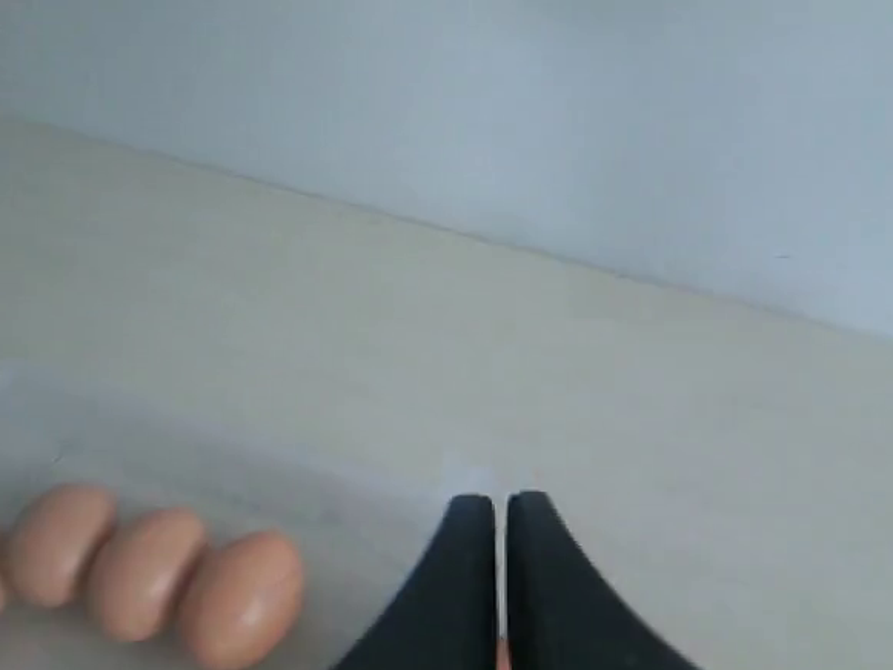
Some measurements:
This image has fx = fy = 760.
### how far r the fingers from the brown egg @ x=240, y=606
Approximately 20.5 cm

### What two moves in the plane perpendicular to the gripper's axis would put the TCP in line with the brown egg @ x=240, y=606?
Left: 9.4 cm and down: 12.2 cm

